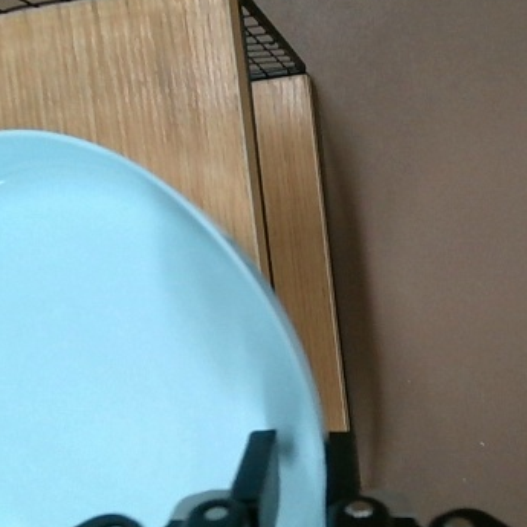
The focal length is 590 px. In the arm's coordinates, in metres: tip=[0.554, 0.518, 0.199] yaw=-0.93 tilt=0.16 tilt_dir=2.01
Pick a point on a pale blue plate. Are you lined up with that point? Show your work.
Pale blue plate: at (69, 353)
Going straight down, the gripper lands at: (300, 463)
Error right in the image ≈ -0.078 m
Error up in the image ≈ 0.024 m
Image right, in the arm's axes = (cos(yaw), sin(yaw)) = (cos(-0.93), sin(-0.93)) = (0.598, -0.802)
Image up, in the arm's axes = (-sin(yaw), cos(yaw)) = (0.802, 0.598)
Move = error right · image right + error up · image up = -0.078 · (0.598, -0.802) + 0.024 · (0.802, 0.598) = (-0.027, 0.077) m
Target = tip + move = (0.554, 0.518) + (-0.027, 0.077) = (0.527, 0.595) m
Length of the move = √((-0.027)² + 0.077²) = 0.082 m
Lined up (within 0.02 m)? 0.082 ≥ 0.02, so no
